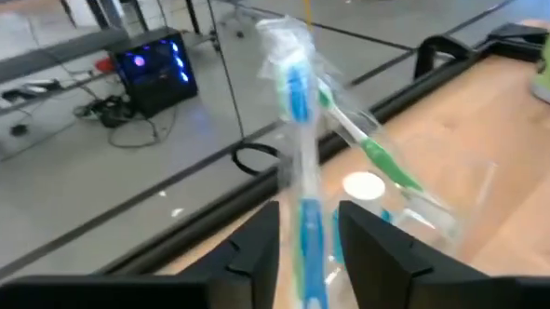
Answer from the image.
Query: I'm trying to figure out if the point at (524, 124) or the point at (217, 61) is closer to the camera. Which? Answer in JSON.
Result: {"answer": "point at (524, 124)"}
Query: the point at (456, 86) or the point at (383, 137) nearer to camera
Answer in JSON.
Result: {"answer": "point at (383, 137)"}
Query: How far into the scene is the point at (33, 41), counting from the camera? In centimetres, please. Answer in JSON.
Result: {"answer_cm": 228.1}
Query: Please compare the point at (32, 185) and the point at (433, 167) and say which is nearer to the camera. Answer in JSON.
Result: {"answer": "point at (433, 167)"}
